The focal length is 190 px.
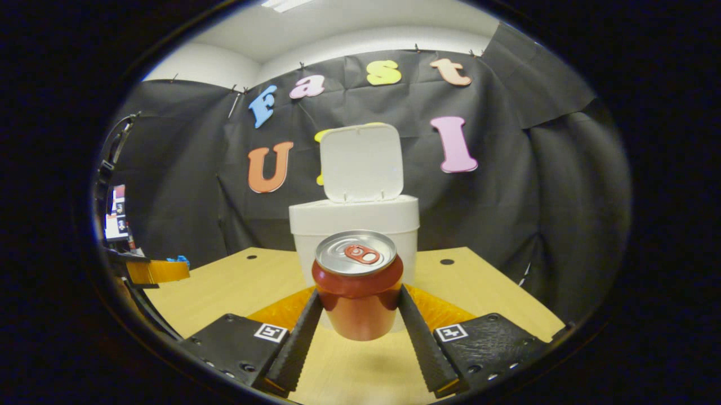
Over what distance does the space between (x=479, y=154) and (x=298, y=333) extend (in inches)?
33.67

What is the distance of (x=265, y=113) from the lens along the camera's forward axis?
34.15 inches

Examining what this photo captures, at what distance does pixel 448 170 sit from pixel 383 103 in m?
0.491

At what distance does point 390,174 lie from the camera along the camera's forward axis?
405 millimetres

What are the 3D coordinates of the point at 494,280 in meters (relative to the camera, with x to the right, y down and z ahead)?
(0.395, 0.247, 0.391)

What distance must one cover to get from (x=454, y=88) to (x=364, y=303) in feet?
3.409

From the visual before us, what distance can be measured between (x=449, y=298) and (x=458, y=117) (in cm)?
81.1

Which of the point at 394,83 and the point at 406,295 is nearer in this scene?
the point at 406,295

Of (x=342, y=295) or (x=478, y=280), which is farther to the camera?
(x=478, y=280)

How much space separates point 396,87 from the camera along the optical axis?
2.377ft

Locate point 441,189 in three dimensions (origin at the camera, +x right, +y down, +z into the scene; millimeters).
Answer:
(328, -89, 698)

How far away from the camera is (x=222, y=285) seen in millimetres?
422

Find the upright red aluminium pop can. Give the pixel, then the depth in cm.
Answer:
(357, 284), 9.7 cm

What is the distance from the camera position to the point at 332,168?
42.2cm

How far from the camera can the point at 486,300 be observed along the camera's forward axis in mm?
316

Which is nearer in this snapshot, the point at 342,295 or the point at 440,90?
the point at 342,295

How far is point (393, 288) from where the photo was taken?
4.19 inches

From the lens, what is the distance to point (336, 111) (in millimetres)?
795
